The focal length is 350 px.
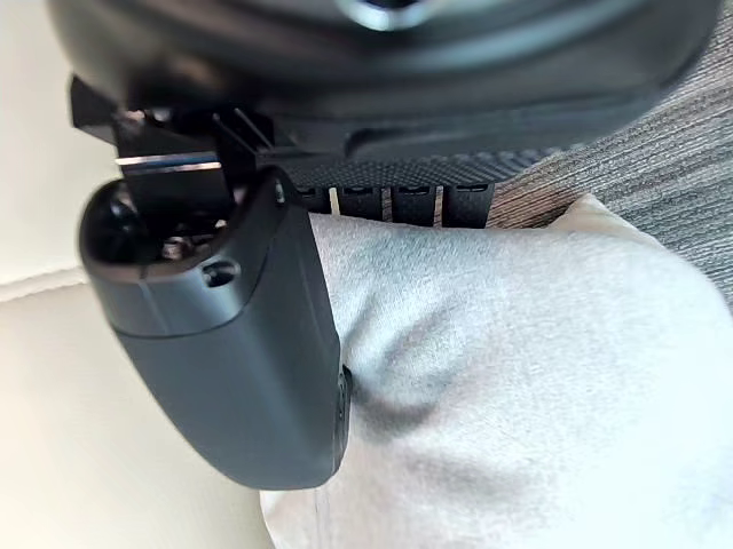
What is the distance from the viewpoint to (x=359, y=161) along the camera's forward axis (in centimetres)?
6.6

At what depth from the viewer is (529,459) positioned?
96 millimetres

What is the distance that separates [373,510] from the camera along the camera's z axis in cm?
10.4

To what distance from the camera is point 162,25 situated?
0.041 metres

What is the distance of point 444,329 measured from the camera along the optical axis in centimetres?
10.2

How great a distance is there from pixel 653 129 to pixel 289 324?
45.5 centimetres

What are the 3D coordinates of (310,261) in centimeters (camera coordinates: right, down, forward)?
(-1.3, -0.4, 7.3)

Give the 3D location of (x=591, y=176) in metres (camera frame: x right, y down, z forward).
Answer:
(0.240, -0.114, 0.383)

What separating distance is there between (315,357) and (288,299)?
0.68 inches

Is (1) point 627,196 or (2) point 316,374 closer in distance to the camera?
(2) point 316,374

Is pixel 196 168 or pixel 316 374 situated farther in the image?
pixel 316 374

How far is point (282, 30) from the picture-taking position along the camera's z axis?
0.135 feet

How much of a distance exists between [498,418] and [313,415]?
2.19 inches

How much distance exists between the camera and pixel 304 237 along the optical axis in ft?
0.230

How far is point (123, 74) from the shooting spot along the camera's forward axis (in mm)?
46

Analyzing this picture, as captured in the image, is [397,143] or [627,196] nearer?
[397,143]

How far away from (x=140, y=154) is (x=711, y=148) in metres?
0.477

